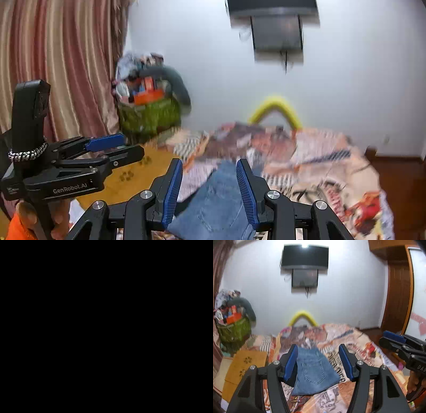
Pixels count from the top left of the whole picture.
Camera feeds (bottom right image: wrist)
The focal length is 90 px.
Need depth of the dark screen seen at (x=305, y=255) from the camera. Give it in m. Looks like 0.987 metres.
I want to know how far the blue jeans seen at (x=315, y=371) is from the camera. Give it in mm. It's roughly 423 millimetres from the lens.
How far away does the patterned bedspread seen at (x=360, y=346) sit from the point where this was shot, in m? Looks like 0.615 metres.
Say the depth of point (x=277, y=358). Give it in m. 0.531 metres.
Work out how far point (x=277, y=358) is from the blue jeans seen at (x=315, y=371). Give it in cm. It comes to 29.9 centimetres.
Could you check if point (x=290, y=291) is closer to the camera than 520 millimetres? nope
